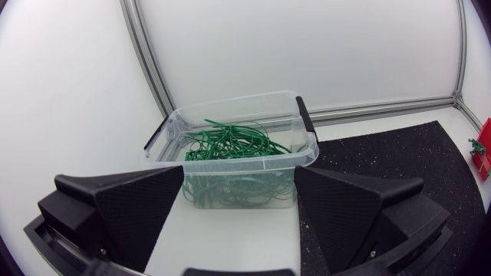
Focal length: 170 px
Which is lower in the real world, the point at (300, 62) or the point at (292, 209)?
The point at (292, 209) is lower.
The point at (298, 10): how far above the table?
Its height is 33.9 cm.
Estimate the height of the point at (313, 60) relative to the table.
Its height is 19.5 cm.
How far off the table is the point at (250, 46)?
Its height is 25.6 cm.
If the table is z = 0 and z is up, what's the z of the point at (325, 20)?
Its height is 30.9 cm.
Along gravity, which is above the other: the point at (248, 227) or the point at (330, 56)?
The point at (330, 56) is higher.
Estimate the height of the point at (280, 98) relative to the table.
It's 16.3 cm up.
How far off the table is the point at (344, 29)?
It's 28.1 cm up.
